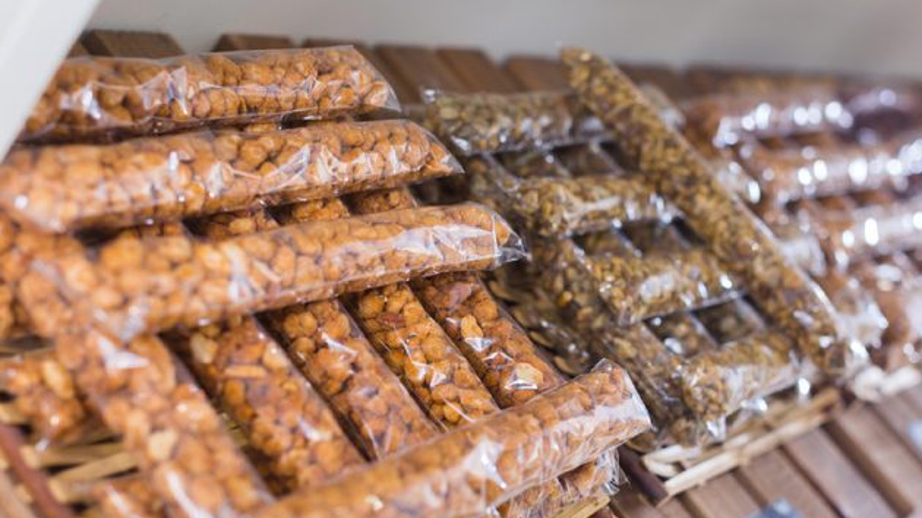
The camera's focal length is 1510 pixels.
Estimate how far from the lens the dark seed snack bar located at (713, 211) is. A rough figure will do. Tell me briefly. Depth: 71 cm.
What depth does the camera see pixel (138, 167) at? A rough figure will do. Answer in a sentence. It's roughly 53 cm from the lens.
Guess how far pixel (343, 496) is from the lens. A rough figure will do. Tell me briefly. Close to 51 cm.
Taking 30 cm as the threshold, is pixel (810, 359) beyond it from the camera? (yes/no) Yes
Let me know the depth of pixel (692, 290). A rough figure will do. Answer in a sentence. It's roughly 69 cm from the lens.
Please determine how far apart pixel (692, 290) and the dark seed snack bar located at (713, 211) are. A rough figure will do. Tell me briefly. Roughly 4 cm in a straight line.
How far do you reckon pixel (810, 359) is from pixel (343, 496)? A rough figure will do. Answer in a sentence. My estimate is 29 cm.
